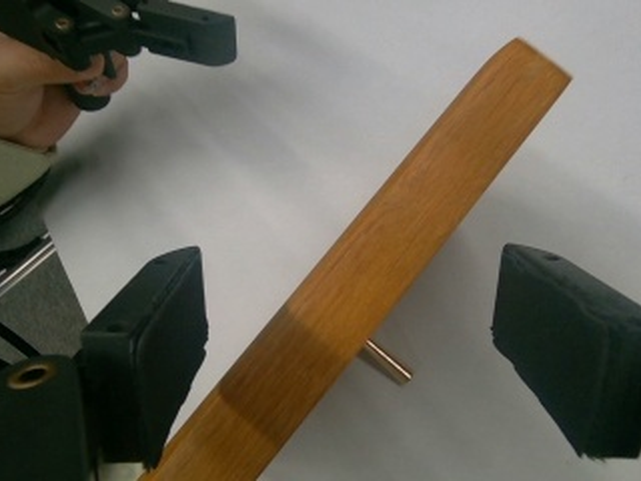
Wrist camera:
Q1. From the spot at (379,149), how far is the small metal peg at (385,363), in cm?
A1. 12.2cm

Q2. From the viewpoint of this shot, is the spot at (159,341) under 3cm away? True or false?
A2. false

Q3. How far off is the small metal peg at (385,363) from whoever took this picture, in cm?
A3. 20.5cm

Q4. How far is the spot at (379,149) from me, looking through this camera, in cm?
A4. 25.5cm

Q5. Estimate the camera's range to the spot at (137,117). Measure in cm.
A5. 32.5cm

Q6. Could you tell me how far apart the spot at (159,341) and the spot at (345,315) really are, in cm?
A6. 4.9cm

Q7. Is the spot at (567,399) set back farther from the camera than the spot at (345,337)? True or false?
A7. false

Q8. What depth does the camera see the spot at (411,413) at, in cm?
A8. 19.4cm

